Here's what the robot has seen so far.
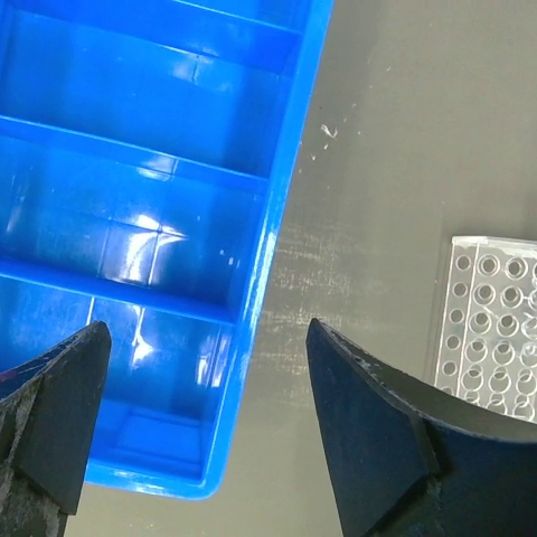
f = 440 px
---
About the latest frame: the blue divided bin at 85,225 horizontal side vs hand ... left
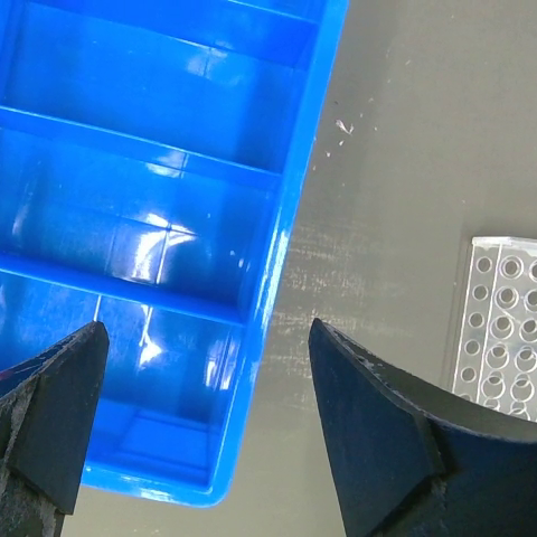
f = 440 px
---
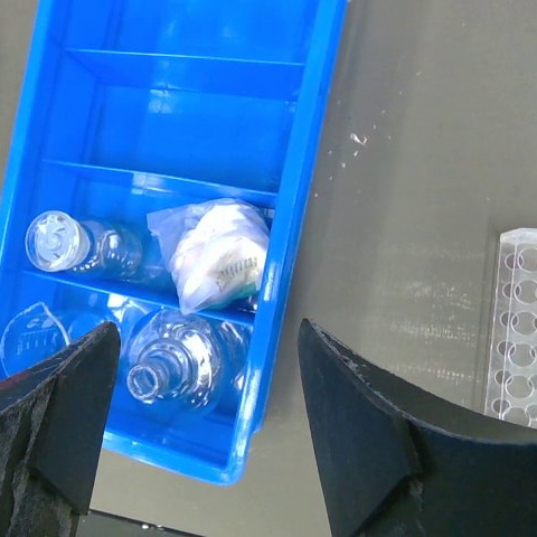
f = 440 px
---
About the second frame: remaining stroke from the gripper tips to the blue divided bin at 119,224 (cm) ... 13.2
